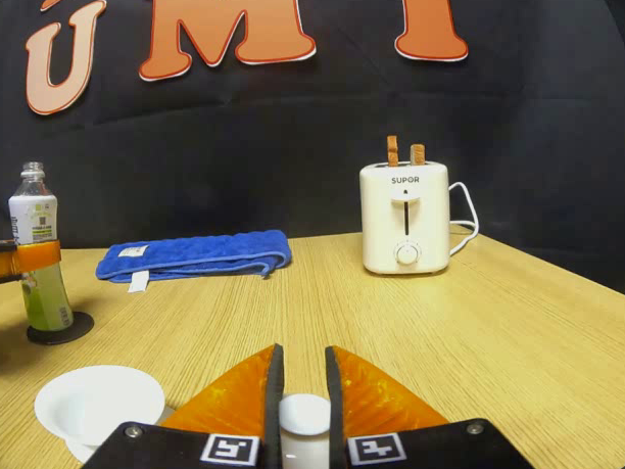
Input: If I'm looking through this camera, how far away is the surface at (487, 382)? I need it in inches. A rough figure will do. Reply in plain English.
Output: The depth at the surface at (487, 382) is 8 in.
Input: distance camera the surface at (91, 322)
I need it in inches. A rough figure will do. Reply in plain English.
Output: From where the picture was taken, the surface at (91, 322) is about 13 in away.
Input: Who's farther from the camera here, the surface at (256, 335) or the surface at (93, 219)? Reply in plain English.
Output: In this photo, of the surface at (256, 335) and the surface at (93, 219), the more distant one is the surface at (93, 219).
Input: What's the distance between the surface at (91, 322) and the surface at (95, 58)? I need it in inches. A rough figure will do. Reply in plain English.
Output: The straight-line distance between the surface at (91, 322) and the surface at (95, 58) is 28 in.
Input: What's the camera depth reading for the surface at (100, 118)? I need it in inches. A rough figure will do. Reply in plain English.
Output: The depth of the surface at (100, 118) is 24 in.
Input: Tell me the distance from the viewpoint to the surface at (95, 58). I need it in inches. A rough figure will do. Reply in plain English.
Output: From the viewpoint of this photo, the surface at (95, 58) is 22 in away.
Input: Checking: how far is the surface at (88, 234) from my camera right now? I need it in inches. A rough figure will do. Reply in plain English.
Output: The camera is separated from the surface at (88, 234) by 28 in.
